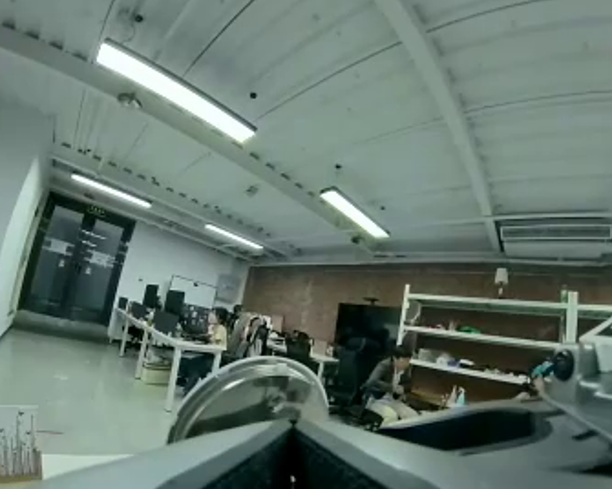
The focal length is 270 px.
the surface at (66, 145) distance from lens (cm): 306.7
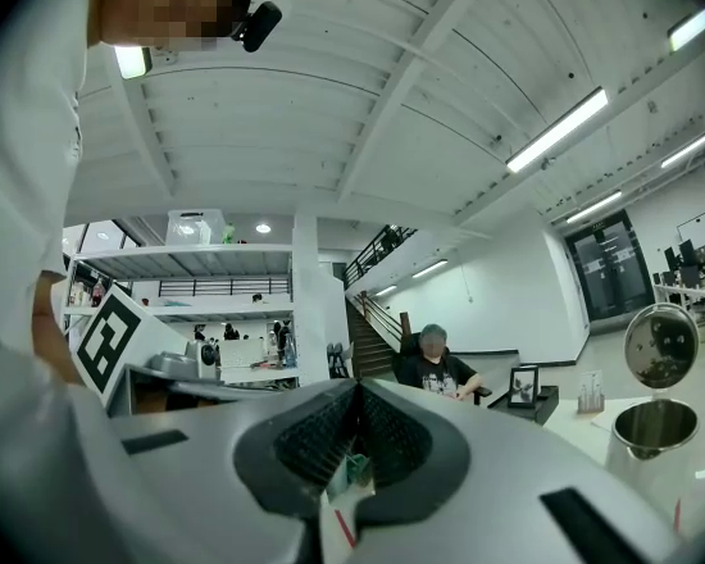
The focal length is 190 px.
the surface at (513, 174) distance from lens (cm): 191.6
